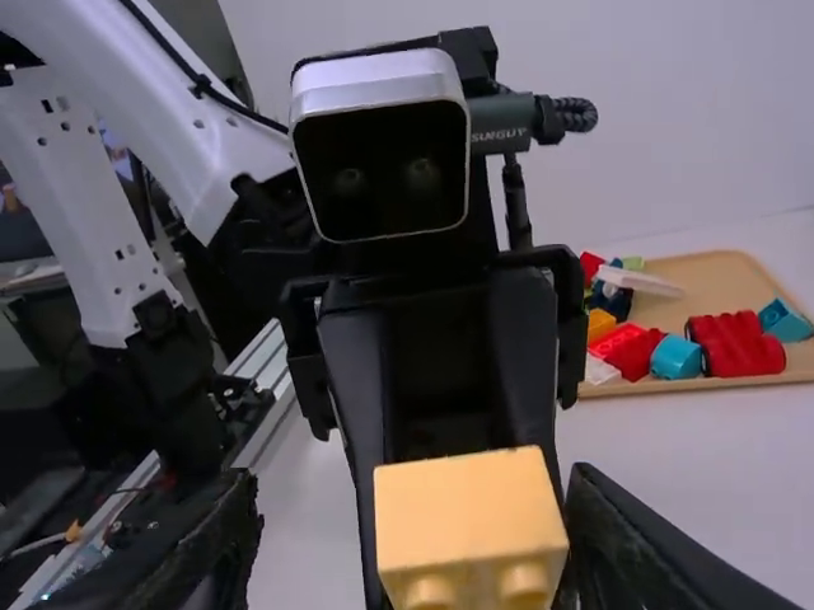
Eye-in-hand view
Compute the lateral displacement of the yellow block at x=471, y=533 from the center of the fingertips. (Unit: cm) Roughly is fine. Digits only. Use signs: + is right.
1
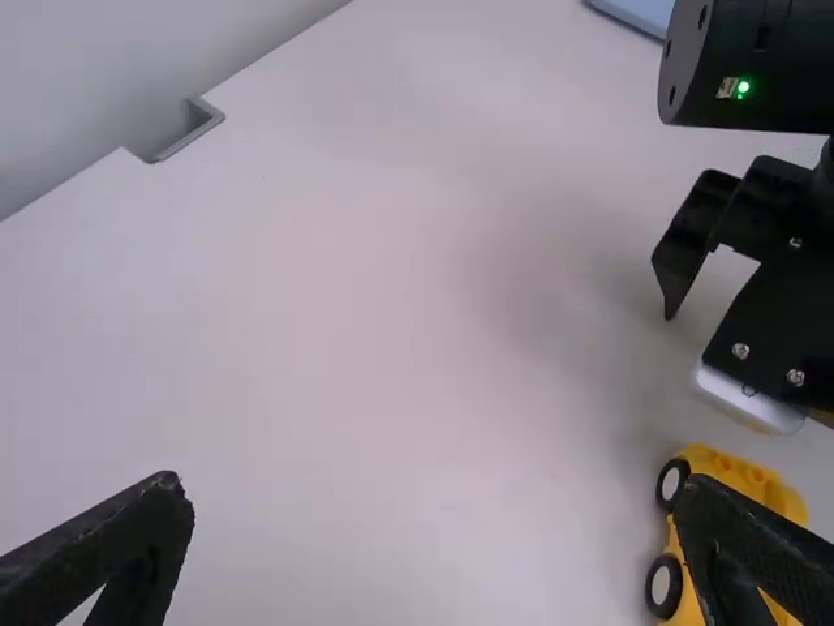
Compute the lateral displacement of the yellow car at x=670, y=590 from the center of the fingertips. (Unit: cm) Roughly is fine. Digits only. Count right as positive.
11
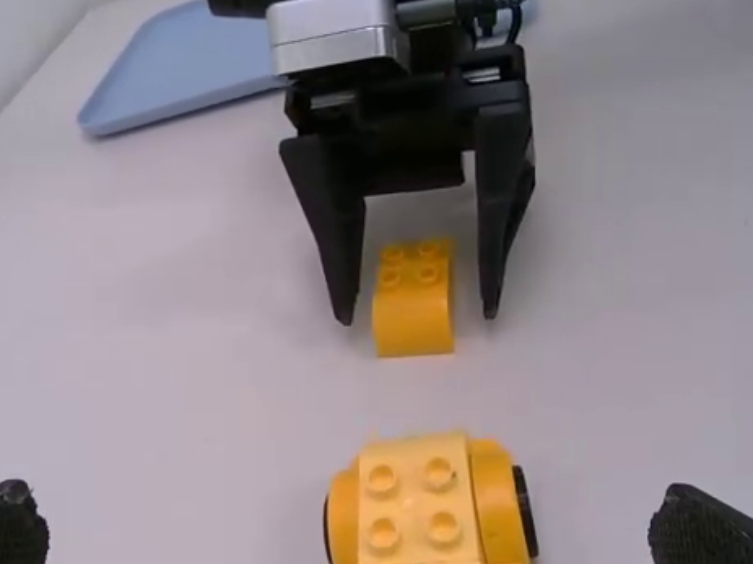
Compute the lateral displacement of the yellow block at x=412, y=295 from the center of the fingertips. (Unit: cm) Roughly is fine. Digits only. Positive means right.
3
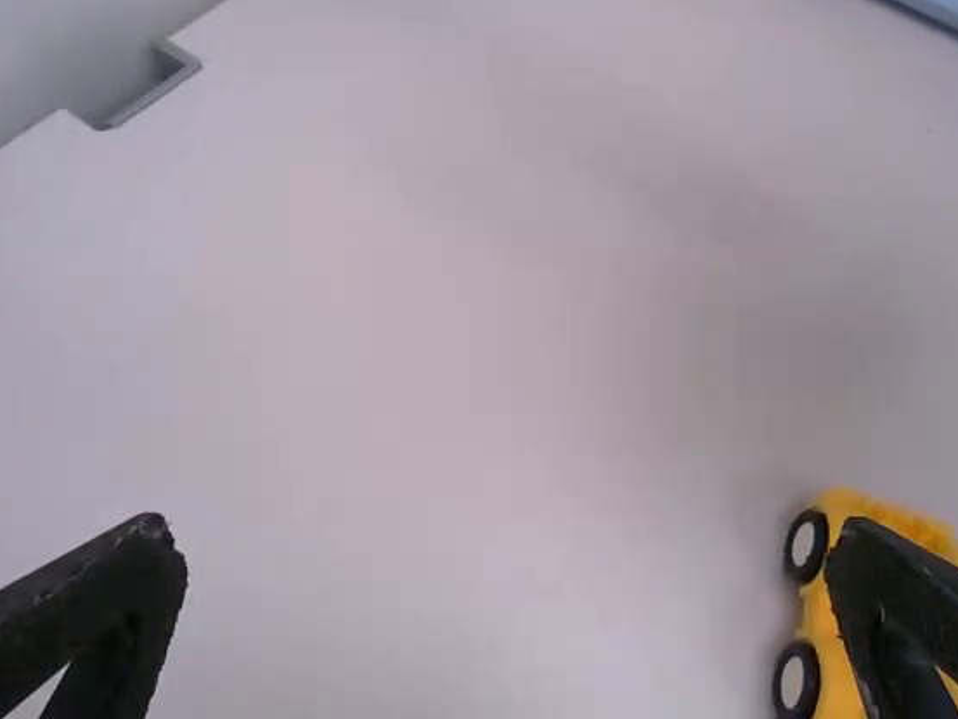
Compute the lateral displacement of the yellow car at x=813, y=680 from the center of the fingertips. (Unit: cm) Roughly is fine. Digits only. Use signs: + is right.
10
